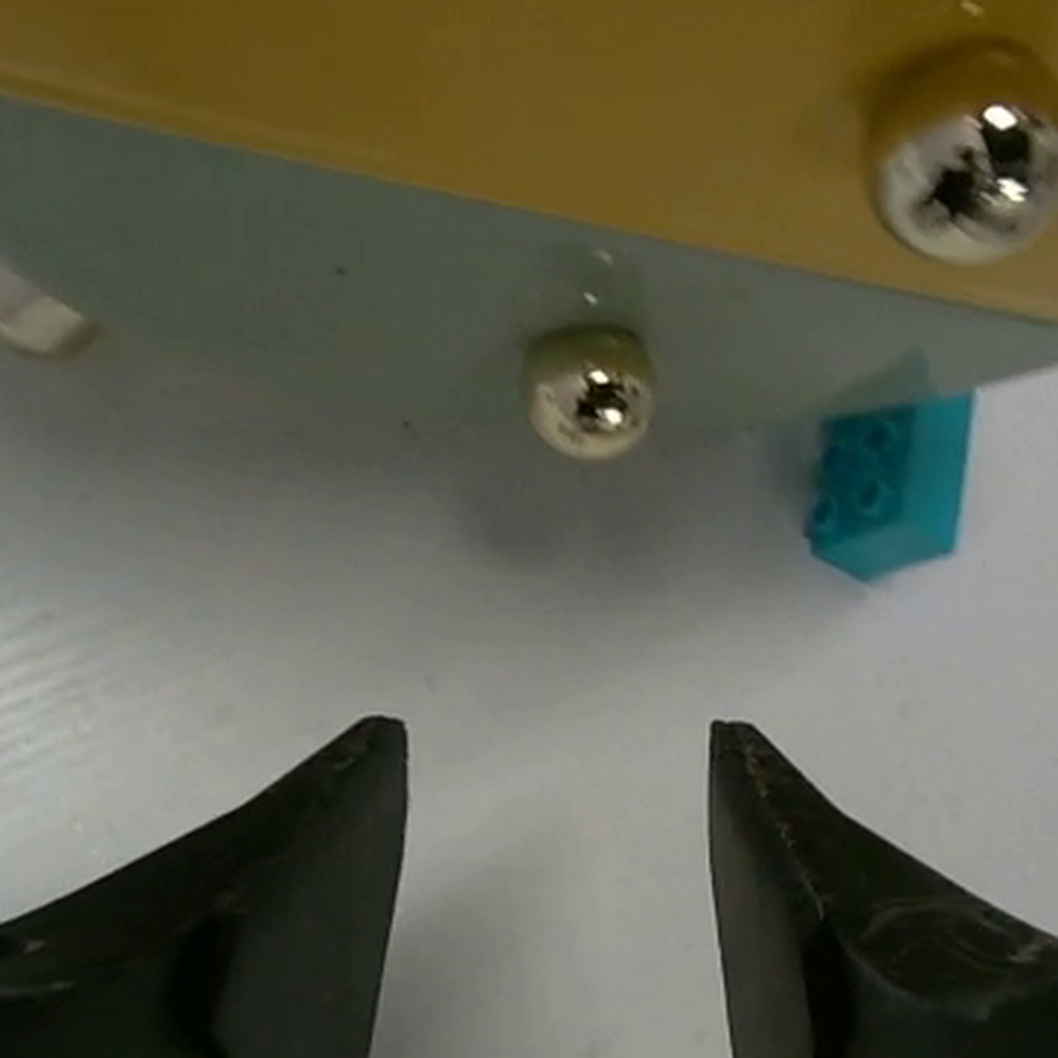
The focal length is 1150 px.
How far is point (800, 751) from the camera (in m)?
0.277
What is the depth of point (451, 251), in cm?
15.1
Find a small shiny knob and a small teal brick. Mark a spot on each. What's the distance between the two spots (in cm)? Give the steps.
Small shiny knob: at (588, 373), depth ≈ 18.0 cm
Small teal brick: at (890, 469), depth ≈ 27.5 cm
Offset in the image plane ≈ 7.2 cm
Depth offset = 27.5 − 18.0 = 9.5 cm
Total distance = √(offset in the image plane² + depth offset²) = √(7.2² + 9.5²) = 11.9 cm
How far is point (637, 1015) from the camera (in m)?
0.239
